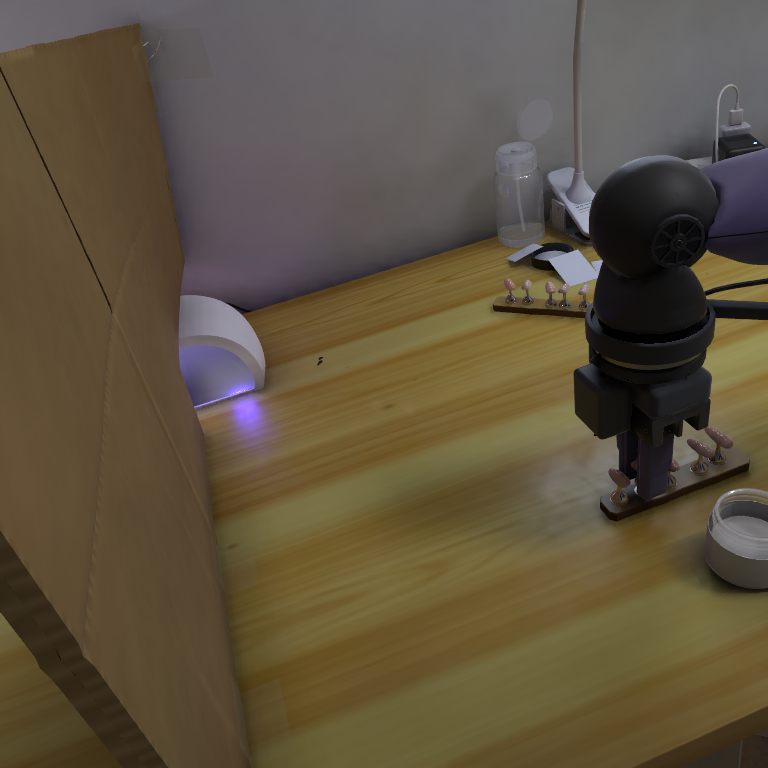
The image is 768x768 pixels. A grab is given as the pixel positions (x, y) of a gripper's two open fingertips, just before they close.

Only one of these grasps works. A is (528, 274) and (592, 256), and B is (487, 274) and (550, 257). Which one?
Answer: A

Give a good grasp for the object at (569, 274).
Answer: [[539, 274], [589, 258]]

